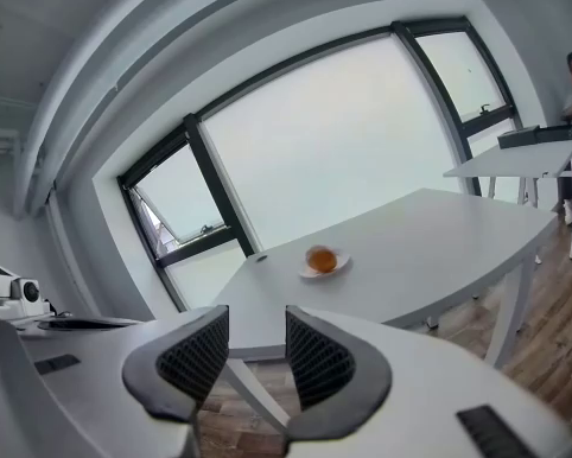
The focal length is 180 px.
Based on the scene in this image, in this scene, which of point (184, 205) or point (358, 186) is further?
point (184, 205)

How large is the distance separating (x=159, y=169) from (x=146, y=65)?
794mm

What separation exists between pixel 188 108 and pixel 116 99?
489mm

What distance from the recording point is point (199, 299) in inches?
55.91

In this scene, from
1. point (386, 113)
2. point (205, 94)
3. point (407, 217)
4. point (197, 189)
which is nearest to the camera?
point (407, 217)

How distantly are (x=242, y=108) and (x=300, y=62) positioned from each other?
50.0 centimetres

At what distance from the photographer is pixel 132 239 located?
1.158 meters

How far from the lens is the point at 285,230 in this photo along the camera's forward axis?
123.5 centimetres

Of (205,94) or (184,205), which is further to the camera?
(184,205)

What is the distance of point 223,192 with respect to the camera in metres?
1.104

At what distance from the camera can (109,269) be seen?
1086 mm

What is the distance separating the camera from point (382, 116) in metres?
0.998

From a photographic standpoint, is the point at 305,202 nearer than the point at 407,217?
No

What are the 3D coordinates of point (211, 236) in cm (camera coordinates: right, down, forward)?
(-52.1, 6.0, 119.8)

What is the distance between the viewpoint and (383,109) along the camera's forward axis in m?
0.985

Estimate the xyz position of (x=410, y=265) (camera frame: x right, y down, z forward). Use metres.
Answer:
(0.263, 0.078, 0.352)

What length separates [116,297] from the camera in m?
1.158

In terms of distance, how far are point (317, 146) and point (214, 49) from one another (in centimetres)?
83.9

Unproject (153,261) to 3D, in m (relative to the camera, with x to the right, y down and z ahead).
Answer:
(-1.125, 0.305, 1.288)

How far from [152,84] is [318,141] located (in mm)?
1116

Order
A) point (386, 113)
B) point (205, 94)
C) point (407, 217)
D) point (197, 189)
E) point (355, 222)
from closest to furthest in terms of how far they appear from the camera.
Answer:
point (407, 217) → point (355, 222) → point (205, 94) → point (386, 113) → point (197, 189)

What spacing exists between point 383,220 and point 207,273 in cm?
126.7

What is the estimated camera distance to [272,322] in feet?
1.198
